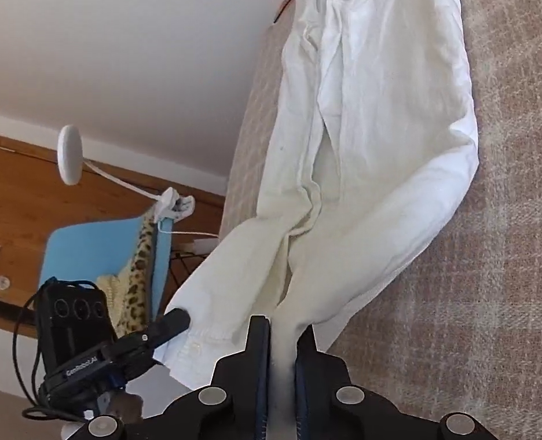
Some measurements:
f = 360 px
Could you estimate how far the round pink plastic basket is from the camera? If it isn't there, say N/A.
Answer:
N/A
Is there a blue chair in this image? Yes or no?
Answer:
Yes
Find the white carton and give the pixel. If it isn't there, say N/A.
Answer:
N/A
depth from camera for the spot at 19,39
Answer:
In this image, the depth of the spot at 19,39 is roughly 31.2 inches.
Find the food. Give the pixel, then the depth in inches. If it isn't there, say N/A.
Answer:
N/A
Tell me how far into the scene the spot at 276,272 sits, measured from the camera.
Answer:
From where the picture was taken, the spot at 276,272 is about 9.9 inches away.
